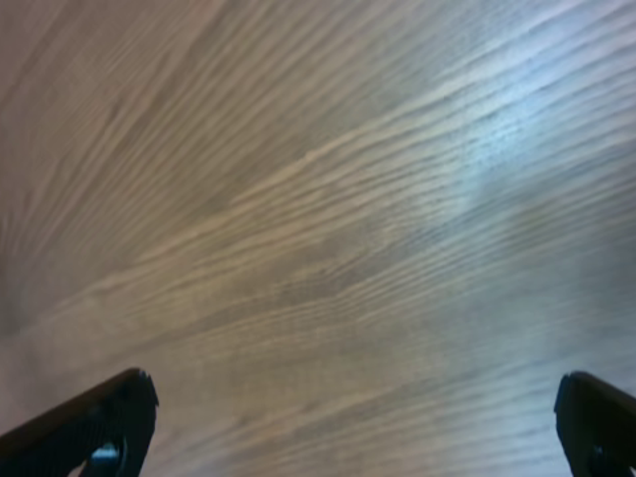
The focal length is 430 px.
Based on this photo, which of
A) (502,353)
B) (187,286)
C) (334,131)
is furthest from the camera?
(187,286)

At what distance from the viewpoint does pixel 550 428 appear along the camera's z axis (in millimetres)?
233

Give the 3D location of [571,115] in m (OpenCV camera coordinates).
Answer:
(0.122, -0.059, 0.195)

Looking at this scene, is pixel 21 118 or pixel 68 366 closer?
pixel 21 118

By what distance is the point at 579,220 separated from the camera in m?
0.203

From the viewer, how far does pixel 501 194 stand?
0.221 m

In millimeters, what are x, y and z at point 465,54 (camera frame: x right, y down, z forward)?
(77, -95, 215)

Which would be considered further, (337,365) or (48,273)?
(48,273)

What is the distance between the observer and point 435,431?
0.275m

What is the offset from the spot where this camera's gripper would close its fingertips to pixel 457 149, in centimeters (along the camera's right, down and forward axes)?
(6.8, -8.3, 13.3)

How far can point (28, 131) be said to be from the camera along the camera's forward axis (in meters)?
0.448

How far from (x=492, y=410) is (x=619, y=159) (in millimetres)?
158

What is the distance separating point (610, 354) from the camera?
208mm

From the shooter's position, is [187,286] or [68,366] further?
[68,366]

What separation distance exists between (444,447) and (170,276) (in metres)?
0.256

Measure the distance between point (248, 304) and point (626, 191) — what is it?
0.259 metres

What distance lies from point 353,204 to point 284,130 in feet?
0.224

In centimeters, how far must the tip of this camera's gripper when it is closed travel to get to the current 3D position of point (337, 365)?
21.8

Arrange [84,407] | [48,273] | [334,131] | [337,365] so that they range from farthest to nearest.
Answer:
[48,273] → [337,365] → [334,131] → [84,407]

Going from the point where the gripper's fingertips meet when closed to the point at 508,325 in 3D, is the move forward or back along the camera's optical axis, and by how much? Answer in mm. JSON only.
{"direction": "forward", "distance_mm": 139}

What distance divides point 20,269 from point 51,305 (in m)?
0.061

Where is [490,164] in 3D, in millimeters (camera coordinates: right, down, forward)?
(92, -39, 220)

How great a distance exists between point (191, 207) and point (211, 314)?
90 millimetres

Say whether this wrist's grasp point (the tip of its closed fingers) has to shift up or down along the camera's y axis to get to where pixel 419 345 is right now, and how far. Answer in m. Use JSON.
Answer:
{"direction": "down", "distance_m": 0.033}

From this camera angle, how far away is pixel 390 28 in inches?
9.19

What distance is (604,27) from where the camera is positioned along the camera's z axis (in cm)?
18.0

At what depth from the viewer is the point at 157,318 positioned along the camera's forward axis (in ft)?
1.329
